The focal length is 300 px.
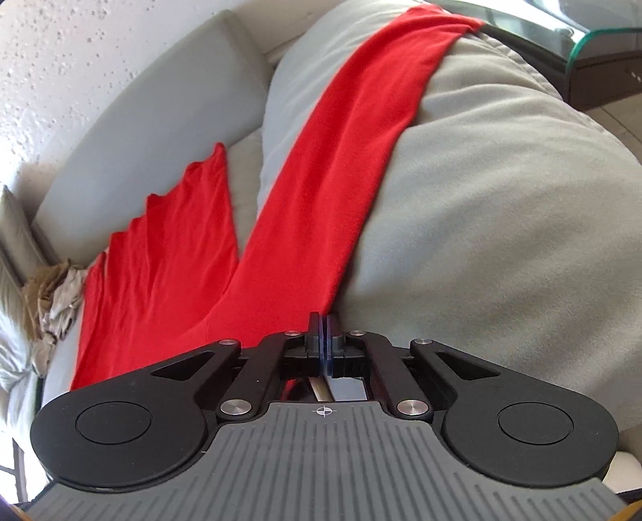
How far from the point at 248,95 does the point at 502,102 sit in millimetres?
445

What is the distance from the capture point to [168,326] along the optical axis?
0.968 ft

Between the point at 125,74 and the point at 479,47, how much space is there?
72.4cm

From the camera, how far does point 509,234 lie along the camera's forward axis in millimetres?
105

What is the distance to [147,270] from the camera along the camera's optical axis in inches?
15.77

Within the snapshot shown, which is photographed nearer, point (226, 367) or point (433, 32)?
point (226, 367)

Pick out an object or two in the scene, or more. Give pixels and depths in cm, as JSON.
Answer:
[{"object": "cushion", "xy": [501, 220], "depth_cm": 10.9}]

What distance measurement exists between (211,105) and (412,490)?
57.7cm

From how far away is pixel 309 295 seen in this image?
17.5 cm

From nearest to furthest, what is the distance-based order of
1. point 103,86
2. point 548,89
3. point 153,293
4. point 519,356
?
point 519,356 < point 548,89 < point 153,293 < point 103,86

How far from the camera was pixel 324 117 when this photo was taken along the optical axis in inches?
8.75

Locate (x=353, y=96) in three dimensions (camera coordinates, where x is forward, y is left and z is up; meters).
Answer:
(0.217, -0.020, 0.127)

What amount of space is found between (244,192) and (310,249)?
23.9 cm

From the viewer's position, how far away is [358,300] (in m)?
0.152

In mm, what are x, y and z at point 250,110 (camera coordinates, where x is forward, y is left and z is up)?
(471, 136, 255)

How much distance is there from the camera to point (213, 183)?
0.414 metres

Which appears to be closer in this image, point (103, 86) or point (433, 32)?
point (433, 32)

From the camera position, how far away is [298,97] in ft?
0.993
